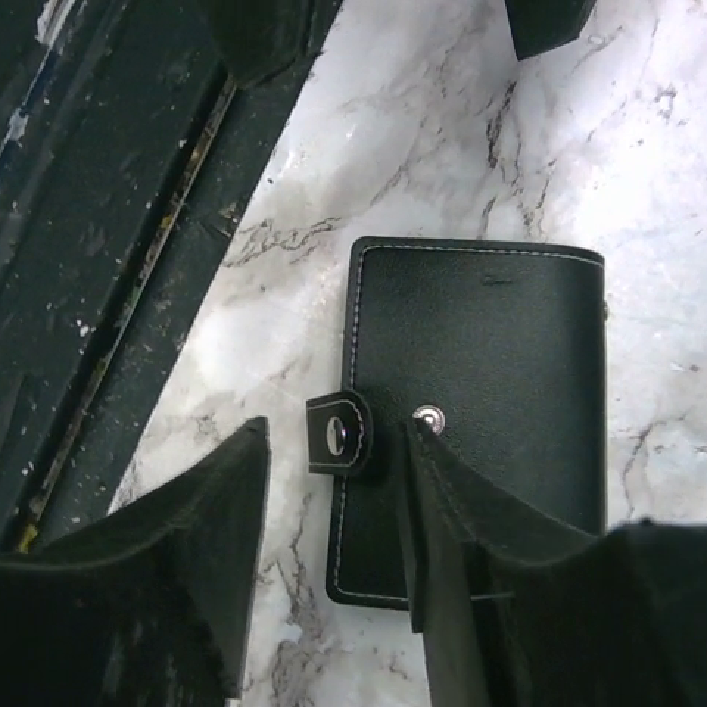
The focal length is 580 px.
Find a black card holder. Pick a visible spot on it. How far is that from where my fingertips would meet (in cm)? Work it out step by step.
Where the fingertips would meet: at (333, 433), depth ~ 14.9 cm
Black card holder: at (475, 338), depth ~ 16.4 cm
Forward = object depth - fingertip depth = 16.4 - 14.9 = 1.5 cm
Right of the fingertips ~ 3.9 cm
Down from the fingertips ~ -2.5 cm
Total distance = sqrt(forward**2 + right**2 + down**2) = sqrt(1.5**2 + 3.9**2 + (-2.5)**2) = 4.9 cm
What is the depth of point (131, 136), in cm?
20.7
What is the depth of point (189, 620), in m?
0.077
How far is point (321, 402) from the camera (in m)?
0.164
